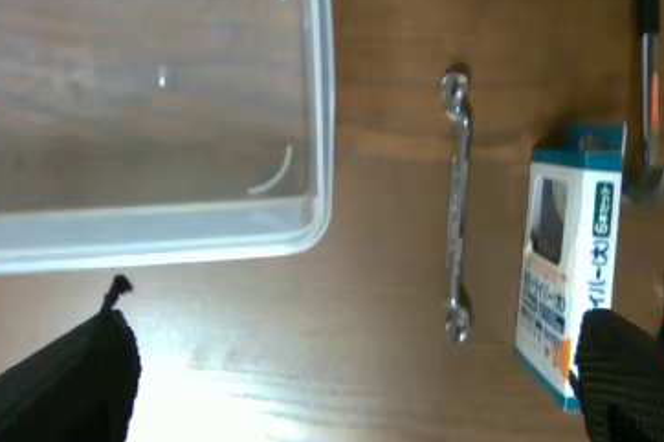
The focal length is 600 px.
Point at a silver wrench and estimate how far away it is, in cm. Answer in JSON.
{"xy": [453, 88], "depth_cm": 36.9}
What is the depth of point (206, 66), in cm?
36.4
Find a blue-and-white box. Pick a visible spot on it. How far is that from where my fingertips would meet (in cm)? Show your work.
Where the fingertips would meet: pixel (350, 359), depth ≈ 9.5 cm
Blue-and-white box: pixel (575, 171), depth ≈ 31.0 cm
Forward = object depth − fingertip depth = 31.0 − 9.5 = 21.5 cm
Right of the fingertips ≈ 11.7 cm
Down from the fingertips ≈ -1.9 cm
Total distance = √(forward² + right² + down²) = √(21.5² + 11.7² + (-1.9)²) = 24.6 cm
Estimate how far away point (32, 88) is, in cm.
35.8
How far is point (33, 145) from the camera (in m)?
0.358
